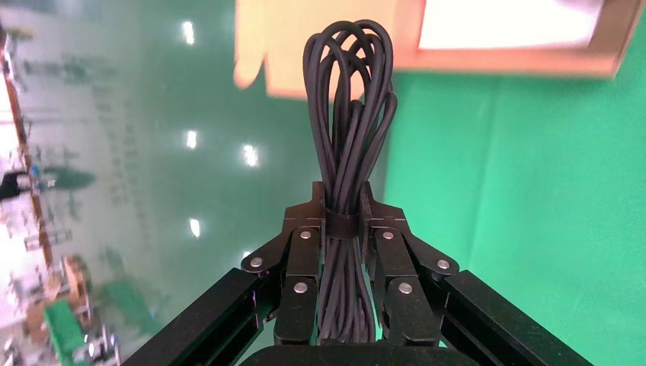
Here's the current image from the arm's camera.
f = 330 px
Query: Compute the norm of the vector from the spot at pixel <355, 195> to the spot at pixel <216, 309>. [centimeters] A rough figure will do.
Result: 8 centimeters
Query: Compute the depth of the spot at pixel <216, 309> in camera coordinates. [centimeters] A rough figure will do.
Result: 9 centimeters
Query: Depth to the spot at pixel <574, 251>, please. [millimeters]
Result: 287 millimeters
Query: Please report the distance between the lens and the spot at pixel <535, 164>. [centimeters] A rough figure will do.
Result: 30 centimeters
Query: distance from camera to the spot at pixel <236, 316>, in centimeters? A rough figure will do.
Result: 9 centimeters
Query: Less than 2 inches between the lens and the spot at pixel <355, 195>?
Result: nope
